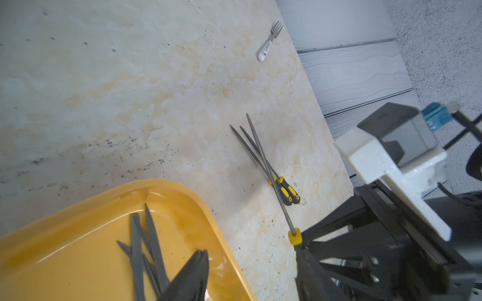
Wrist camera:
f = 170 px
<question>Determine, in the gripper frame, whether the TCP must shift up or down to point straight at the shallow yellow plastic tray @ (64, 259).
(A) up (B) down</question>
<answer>B</answer>
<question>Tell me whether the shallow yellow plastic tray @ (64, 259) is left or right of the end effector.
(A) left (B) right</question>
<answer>A</answer>
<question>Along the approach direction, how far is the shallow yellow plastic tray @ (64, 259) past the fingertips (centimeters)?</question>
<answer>1.9 cm.</answer>
